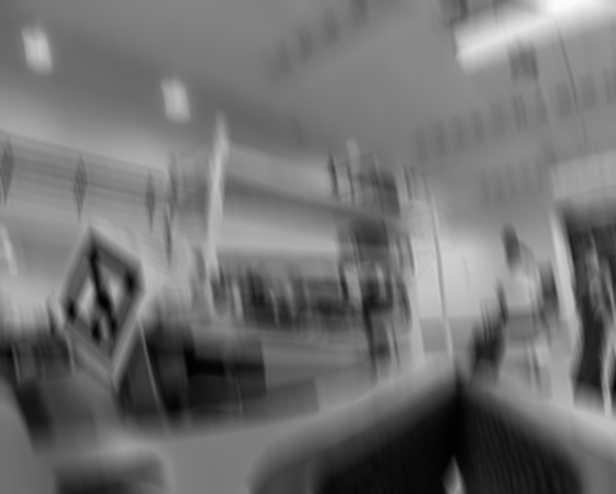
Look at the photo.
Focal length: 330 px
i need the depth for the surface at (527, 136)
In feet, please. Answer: 10.2 feet
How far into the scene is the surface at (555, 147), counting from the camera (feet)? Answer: 10.7 feet
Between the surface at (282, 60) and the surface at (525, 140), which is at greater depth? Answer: The surface at (525, 140)
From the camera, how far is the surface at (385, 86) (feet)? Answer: 8.7 feet
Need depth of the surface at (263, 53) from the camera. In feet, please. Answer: 7.9 feet
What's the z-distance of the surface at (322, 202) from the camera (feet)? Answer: 7.5 feet
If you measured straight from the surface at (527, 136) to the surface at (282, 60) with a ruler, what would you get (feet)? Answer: 9.3 feet
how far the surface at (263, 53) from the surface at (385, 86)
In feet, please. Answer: 3.5 feet
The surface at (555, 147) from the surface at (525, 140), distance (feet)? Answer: 1.8 feet
